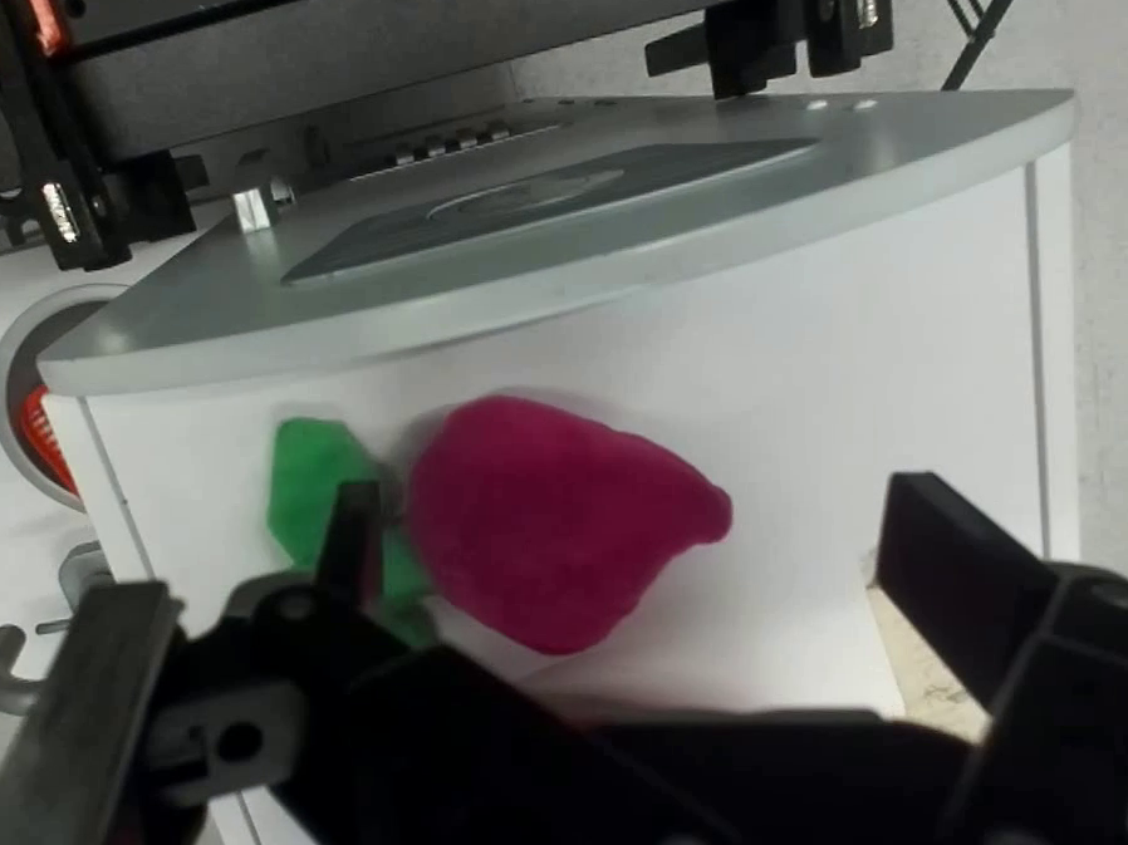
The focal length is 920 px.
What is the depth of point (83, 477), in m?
0.23
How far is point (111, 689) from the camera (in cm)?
9.4
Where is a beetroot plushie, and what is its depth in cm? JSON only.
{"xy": [557, 510], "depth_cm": 19.6}
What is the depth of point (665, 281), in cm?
17.4
